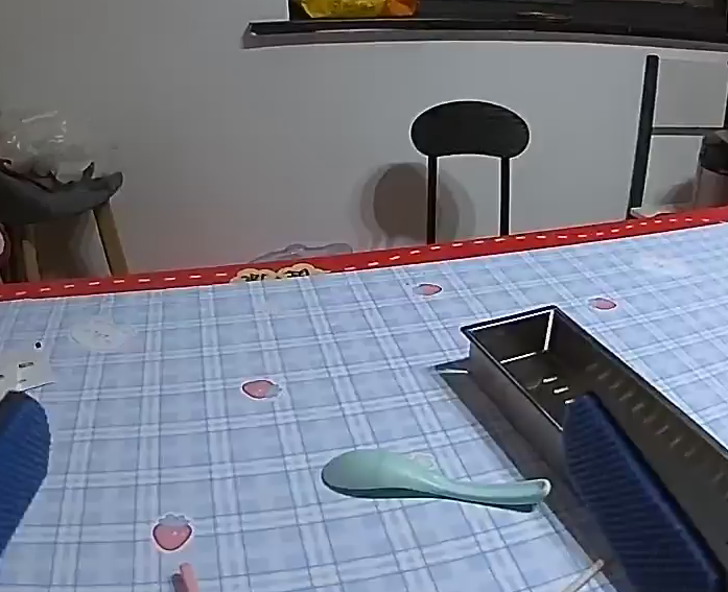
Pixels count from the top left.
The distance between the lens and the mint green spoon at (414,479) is 41 centimetres.
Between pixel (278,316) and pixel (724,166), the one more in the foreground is pixel (278,316).
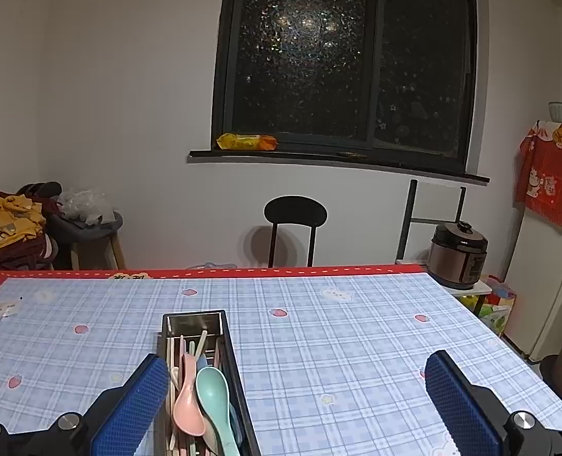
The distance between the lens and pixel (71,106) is 112 centimetres.
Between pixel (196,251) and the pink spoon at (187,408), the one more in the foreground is the pink spoon at (187,408).
